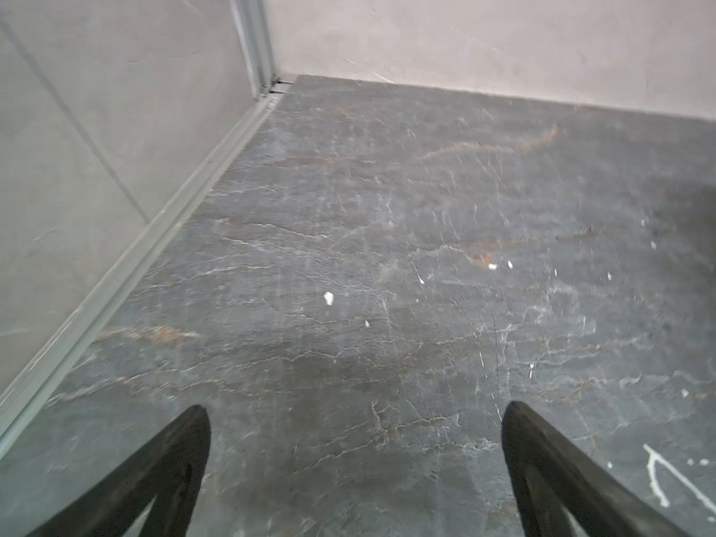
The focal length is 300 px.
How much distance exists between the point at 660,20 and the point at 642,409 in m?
0.399

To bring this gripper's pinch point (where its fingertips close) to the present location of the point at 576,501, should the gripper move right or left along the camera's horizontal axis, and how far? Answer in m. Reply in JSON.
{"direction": "right", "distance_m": 0.049}

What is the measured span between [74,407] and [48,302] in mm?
127

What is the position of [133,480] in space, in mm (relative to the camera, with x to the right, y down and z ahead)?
(-50, 44, 67)

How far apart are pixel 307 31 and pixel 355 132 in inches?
7.56

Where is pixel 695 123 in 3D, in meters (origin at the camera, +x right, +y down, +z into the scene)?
(0.415, -0.167, 0.368)

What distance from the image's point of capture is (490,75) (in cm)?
40.1

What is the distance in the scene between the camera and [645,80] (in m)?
0.360

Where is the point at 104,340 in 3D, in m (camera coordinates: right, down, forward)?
(-0.177, 0.047, 0.209)

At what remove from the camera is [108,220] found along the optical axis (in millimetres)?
292

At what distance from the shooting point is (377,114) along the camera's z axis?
1.261 ft

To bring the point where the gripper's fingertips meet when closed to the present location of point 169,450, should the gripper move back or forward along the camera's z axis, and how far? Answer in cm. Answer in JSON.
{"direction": "back", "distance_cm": 1.7}

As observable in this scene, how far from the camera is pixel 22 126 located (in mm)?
216

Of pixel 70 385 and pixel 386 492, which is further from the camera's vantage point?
pixel 70 385

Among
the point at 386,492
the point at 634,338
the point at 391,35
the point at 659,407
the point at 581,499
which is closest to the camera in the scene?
the point at 581,499

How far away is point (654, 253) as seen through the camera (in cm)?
24.8

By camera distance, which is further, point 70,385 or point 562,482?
point 70,385

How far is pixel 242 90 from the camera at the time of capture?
17.39 inches

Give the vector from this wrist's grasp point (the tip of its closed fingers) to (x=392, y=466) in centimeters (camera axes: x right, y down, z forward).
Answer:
(1.9, 5.2, 6.9)

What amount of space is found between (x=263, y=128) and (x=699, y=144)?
507 mm

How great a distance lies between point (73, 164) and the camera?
0.830 feet

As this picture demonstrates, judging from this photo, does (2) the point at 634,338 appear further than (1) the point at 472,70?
No

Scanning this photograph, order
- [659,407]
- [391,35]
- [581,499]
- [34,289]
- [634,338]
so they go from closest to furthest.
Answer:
[581,499] → [659,407] → [634,338] → [34,289] → [391,35]

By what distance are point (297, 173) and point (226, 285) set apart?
0.139m

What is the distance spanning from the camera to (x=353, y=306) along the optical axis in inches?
8.76

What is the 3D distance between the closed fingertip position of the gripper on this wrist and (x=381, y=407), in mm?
92

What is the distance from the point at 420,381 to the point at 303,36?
46.9cm
